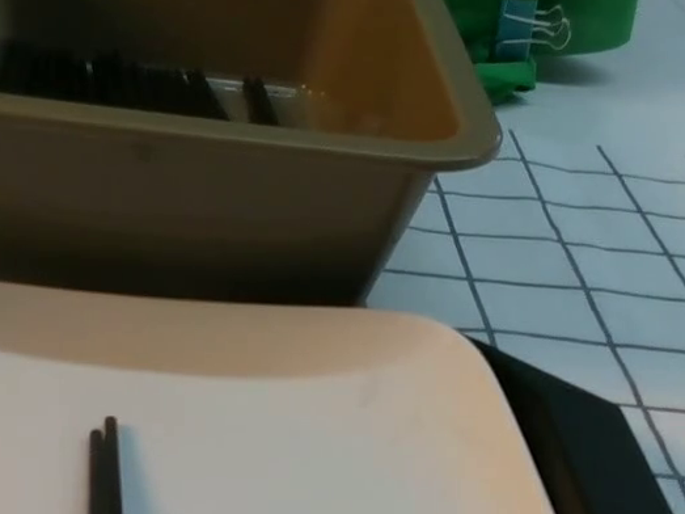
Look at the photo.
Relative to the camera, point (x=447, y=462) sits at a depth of 373mm.
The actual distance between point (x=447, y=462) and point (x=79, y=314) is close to 129mm.
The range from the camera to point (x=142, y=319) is 390mm.
